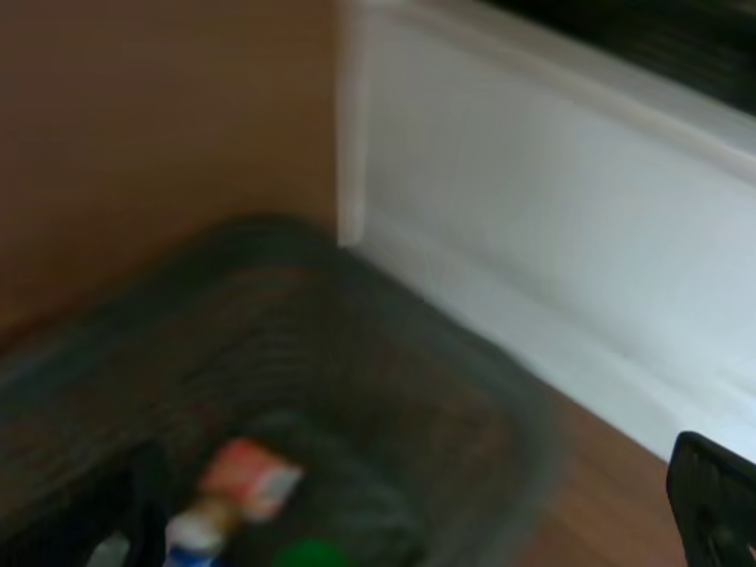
- From the fingertips, how far forward (along the gripper axis) is the grey slotted basket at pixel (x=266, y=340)? No need to be exact.
- 33 centimeters
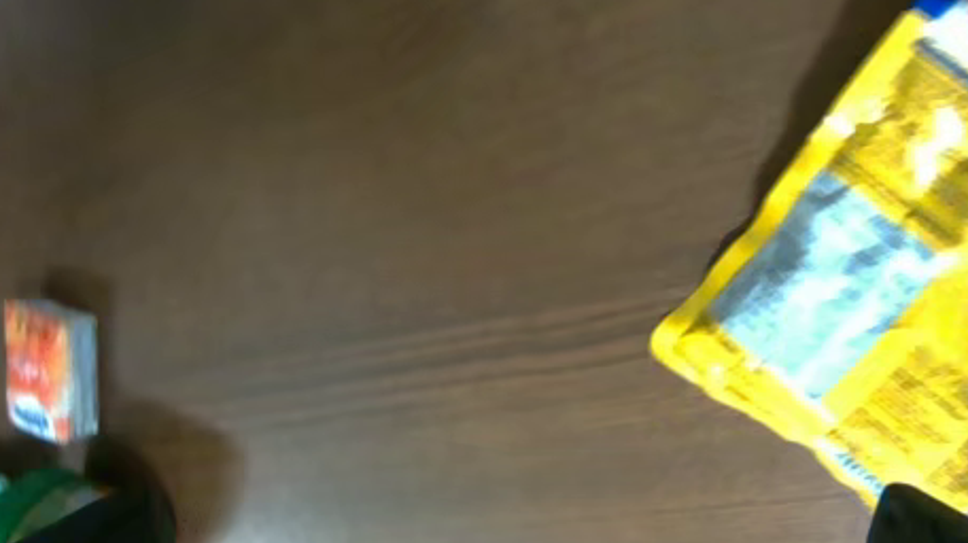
- From the fingertips, how far forward (along the gripper axis) is the packet at pixel (x=952, y=283)? No need to be exact.
- 13 centimeters
